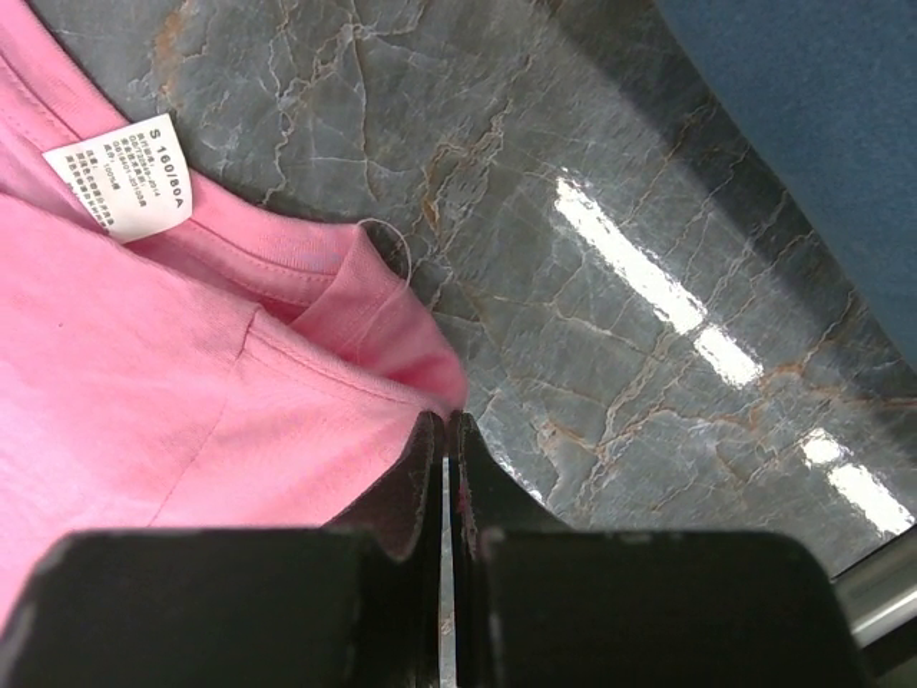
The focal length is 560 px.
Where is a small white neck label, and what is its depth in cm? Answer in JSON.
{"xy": [129, 178], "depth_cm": 16.4}
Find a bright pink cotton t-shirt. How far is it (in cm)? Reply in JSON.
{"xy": [231, 369], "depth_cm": 16.6}
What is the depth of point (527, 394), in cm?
18.2
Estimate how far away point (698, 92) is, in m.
0.152
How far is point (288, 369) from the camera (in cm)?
16.3
